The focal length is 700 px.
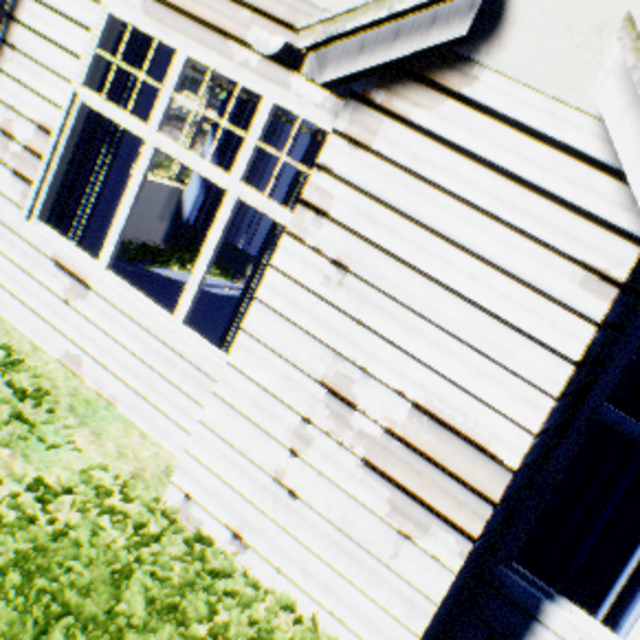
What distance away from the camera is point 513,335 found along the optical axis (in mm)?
3716

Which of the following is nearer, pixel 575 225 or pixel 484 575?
pixel 575 225

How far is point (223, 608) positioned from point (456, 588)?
53.6 inches

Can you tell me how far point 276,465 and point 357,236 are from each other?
60.2 inches

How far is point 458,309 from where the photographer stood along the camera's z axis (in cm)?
390

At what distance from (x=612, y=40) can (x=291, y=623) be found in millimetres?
3768

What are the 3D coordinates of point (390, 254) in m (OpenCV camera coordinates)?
(0.44, -0.38, 4.16)

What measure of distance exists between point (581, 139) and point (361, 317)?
162cm

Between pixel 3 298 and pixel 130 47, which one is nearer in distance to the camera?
pixel 130 47

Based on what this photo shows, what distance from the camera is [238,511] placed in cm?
473

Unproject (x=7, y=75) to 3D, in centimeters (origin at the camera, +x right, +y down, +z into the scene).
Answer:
(-261, -211, 701)

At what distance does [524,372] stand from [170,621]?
227 cm

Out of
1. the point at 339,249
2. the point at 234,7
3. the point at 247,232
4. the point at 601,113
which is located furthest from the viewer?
the point at 247,232

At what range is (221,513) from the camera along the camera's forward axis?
15.8 ft

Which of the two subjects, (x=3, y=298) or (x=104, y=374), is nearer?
(x=104, y=374)

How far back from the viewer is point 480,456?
380cm

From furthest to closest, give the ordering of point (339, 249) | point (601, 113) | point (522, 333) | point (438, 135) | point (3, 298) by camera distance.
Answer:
point (3, 298) → point (339, 249) → point (438, 135) → point (522, 333) → point (601, 113)

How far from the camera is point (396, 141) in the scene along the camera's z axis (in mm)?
4152

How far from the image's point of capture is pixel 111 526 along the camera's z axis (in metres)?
4.63

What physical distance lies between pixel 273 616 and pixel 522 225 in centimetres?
270

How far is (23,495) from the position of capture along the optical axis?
15.3 feet

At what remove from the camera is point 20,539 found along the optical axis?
4200 mm

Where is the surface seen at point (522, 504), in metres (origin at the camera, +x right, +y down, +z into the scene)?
(1.29, 1.18, 4.25)
